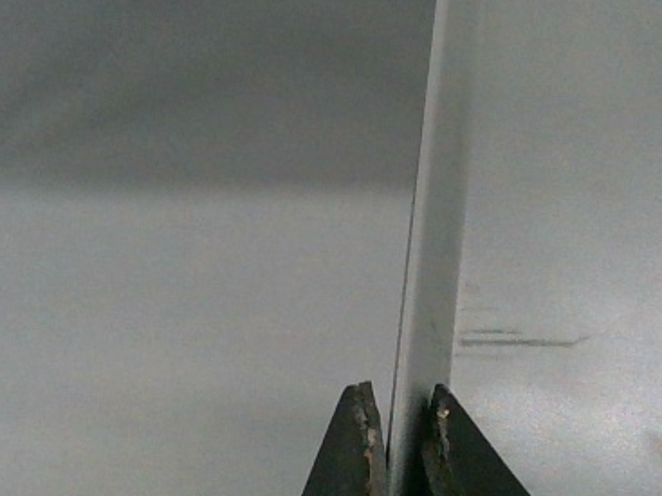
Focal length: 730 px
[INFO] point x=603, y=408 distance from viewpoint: 106 mm
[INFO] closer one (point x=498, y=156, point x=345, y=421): Point x=345, y=421
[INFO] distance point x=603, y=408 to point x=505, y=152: 44 mm
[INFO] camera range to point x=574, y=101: 129 mm
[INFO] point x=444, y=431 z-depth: 85 mm
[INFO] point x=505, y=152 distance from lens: 124 mm
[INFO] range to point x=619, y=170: 120 mm
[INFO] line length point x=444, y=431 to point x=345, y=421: 12 mm
